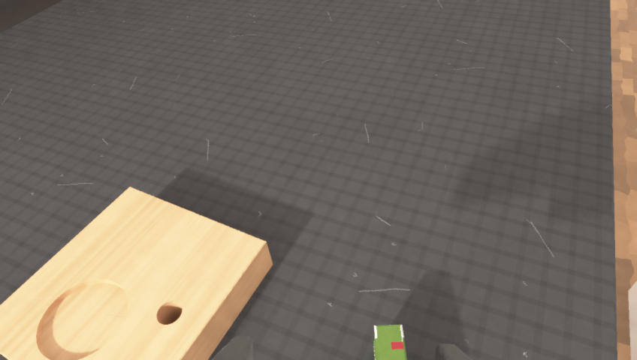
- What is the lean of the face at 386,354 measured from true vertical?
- 90°
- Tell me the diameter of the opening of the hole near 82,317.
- 4.3 centimetres
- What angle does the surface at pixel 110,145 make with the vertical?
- 90°
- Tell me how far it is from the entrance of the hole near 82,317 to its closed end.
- 0.4 centimetres
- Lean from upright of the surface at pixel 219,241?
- 90°
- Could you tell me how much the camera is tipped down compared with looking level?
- 45°
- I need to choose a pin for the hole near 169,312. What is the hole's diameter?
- 1.2 centimetres
